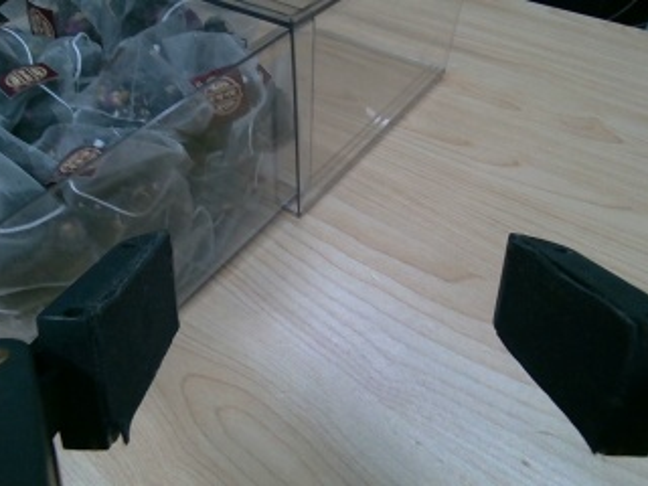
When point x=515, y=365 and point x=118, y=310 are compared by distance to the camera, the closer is point x=118, y=310.
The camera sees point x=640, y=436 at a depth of seven centimetres.
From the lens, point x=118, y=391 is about seven centimetres away.
